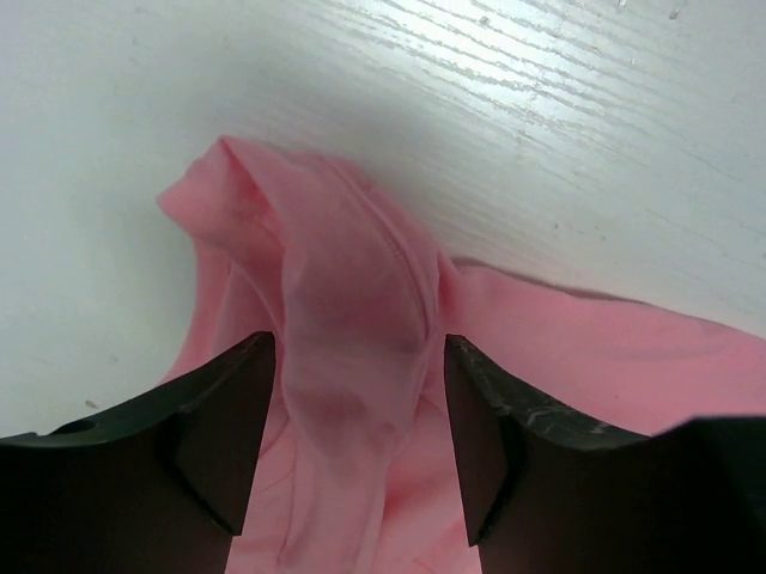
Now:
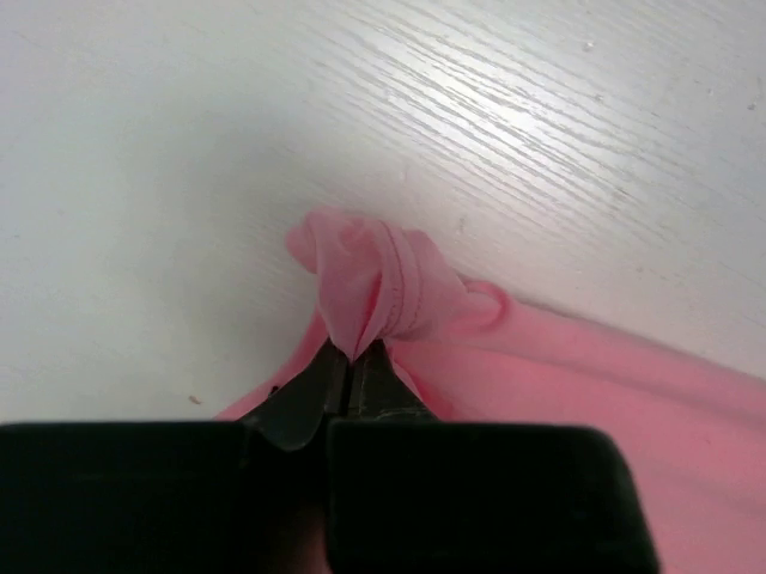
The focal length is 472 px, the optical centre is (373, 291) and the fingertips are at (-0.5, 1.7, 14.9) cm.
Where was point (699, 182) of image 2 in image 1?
[615, 116]
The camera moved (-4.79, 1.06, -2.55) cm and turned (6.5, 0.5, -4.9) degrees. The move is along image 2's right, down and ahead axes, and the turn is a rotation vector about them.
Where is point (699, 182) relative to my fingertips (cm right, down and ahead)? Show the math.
Same point in image 1: (615, 116)
Lens distortion: small
With the camera's turn undone = (615, 116) rotated by (-6.5, -0.5, 4.9) degrees = (614, 195)
Shift in x = 614 - 699 = -85 px
Pixels from centre = 614 - 373 = 241 px
Depth = (focal length · move right - pixels from centre · move ahead) / shift = (472 · (-4.79) - 241 · (-2.55)) / (-85) = (-2260.88 - (-614.55)) / (-85) = -1646.33 / (-85) = 19.4 cm
Right of the camera ≈ 13.6 cm
Down from the camera ≈ -4.5 cm
Offset = (right, down, depth) - fingertips = (13.6, -4.5, 19.4) - (-0.5, 1.7, 14.9) = (14.1, -6.2, 4.5) cm
Is that point where the fingertips would close? no
